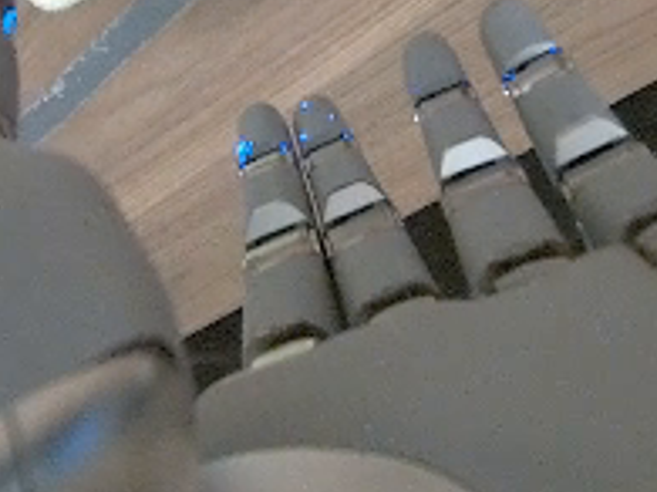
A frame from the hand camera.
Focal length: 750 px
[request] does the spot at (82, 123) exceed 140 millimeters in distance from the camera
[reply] yes
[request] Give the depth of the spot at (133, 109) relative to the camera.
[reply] 338 millimeters
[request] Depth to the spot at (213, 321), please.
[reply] 586 millimeters
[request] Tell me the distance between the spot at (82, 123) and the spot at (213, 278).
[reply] 195 millimeters
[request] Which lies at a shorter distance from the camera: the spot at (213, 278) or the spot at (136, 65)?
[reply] the spot at (136, 65)
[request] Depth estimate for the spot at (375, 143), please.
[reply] 412 millimeters
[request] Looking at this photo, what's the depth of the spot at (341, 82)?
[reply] 357 millimeters
